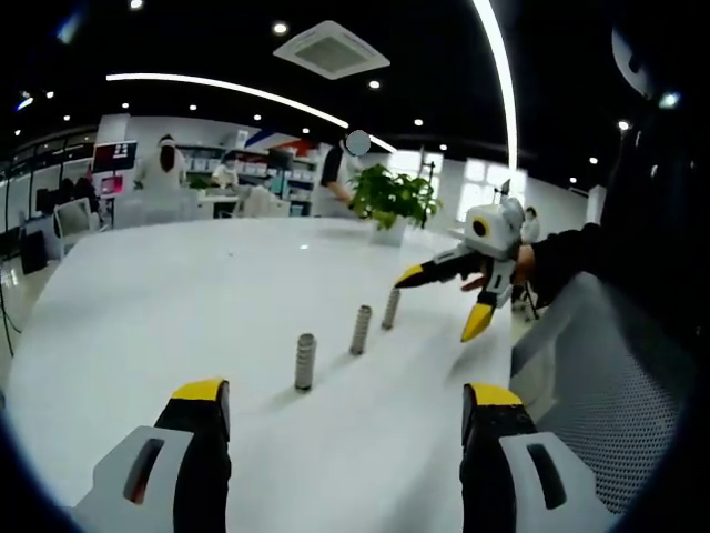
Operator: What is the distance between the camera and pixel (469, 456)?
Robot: 6.1 cm
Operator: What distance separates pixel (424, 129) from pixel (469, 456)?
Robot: 492.7 cm
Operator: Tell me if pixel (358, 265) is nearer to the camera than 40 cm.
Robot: no
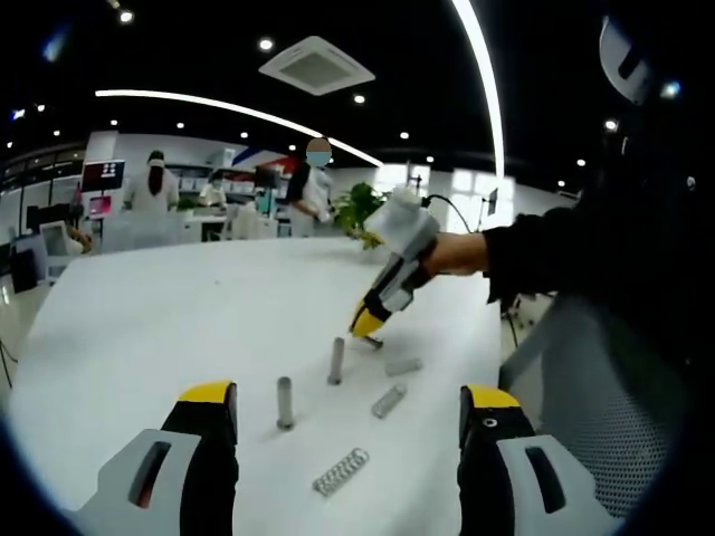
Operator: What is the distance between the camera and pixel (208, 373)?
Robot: 22.0 cm
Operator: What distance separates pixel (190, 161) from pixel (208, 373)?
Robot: 484.6 cm
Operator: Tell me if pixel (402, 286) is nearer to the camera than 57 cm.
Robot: yes
